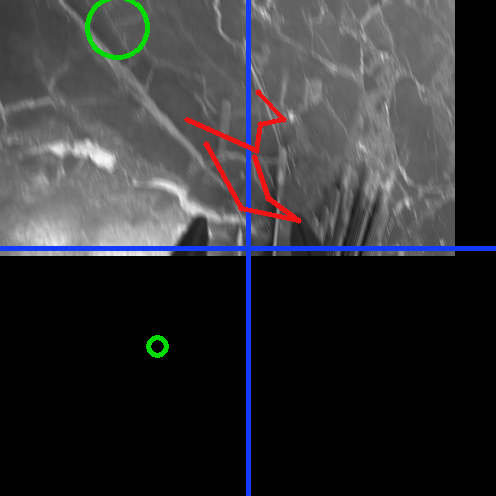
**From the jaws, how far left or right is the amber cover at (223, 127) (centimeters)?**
2.3 cm to the left

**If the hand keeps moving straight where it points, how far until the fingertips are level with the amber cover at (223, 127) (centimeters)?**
11.8 cm

